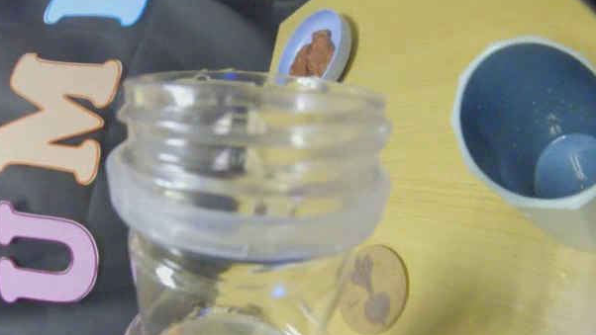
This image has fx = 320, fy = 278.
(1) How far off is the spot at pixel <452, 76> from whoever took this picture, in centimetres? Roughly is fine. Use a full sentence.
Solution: The estimated depth of the spot at pixel <452, 76> from the camera is 26 centimetres.
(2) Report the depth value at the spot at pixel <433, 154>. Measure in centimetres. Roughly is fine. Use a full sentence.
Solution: The spot at pixel <433, 154> lies at roughly 27 centimetres from the camera.
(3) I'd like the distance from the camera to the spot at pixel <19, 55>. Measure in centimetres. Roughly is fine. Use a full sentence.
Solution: The spot at pixel <19, 55> lies at roughly 57 centimetres from the camera.
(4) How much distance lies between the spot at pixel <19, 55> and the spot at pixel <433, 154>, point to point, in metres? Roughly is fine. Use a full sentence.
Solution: The 3D distance between the spot at pixel <19, 55> and the spot at pixel <433, 154> comes to 0.93 metres.
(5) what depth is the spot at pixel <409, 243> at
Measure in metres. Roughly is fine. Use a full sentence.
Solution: The spot at pixel <409, 243> appears at a camera distance of 0.26 metres.
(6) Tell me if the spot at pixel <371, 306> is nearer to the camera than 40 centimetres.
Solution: yes
